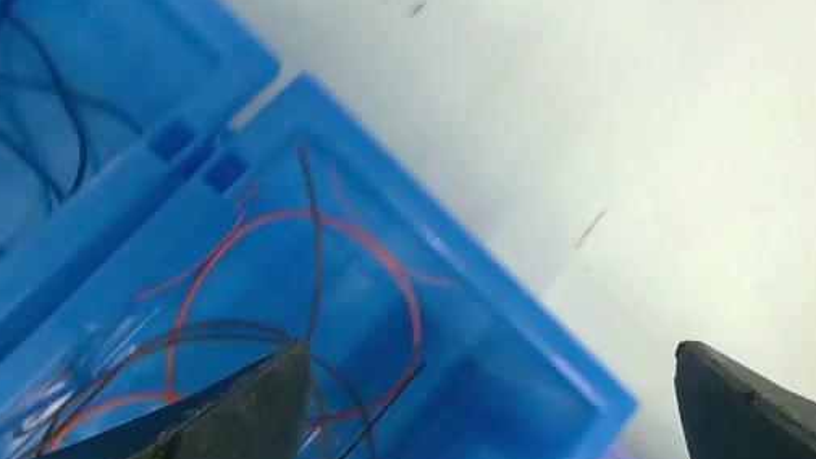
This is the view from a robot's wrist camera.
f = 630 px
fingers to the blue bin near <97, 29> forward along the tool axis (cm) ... 15.3
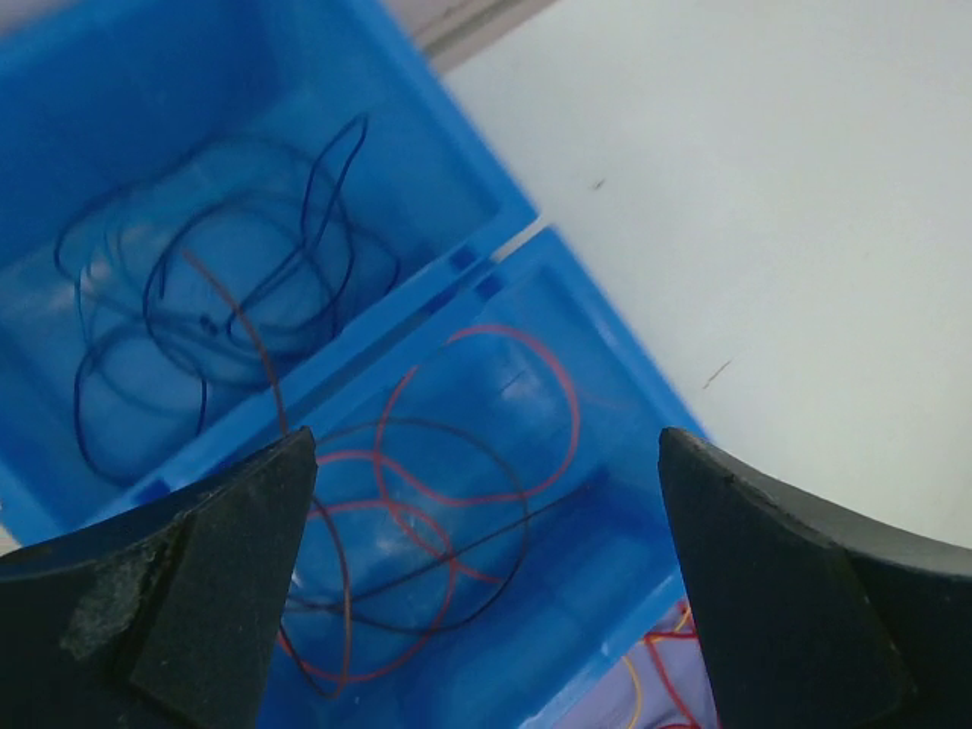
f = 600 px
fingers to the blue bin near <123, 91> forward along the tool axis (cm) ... 15.2
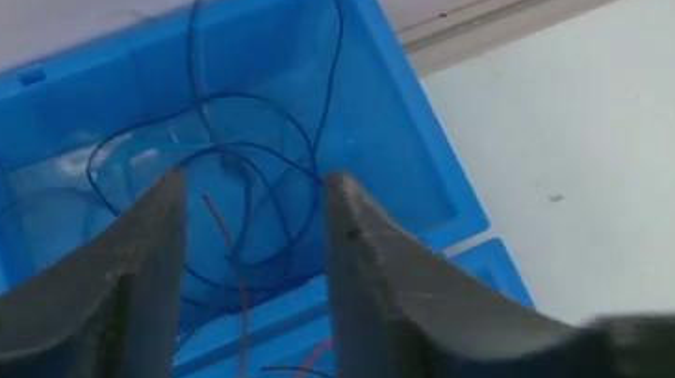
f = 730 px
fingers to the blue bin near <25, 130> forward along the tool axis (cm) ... 15.1
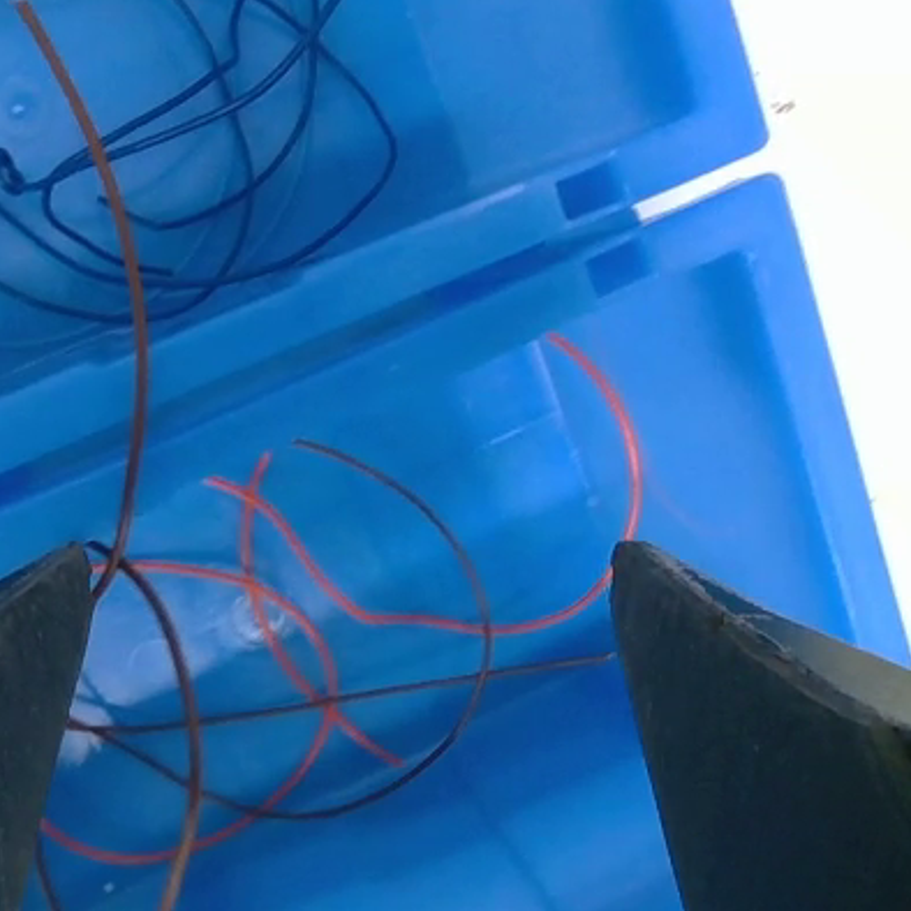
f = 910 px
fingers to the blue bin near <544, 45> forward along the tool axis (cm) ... 11.2
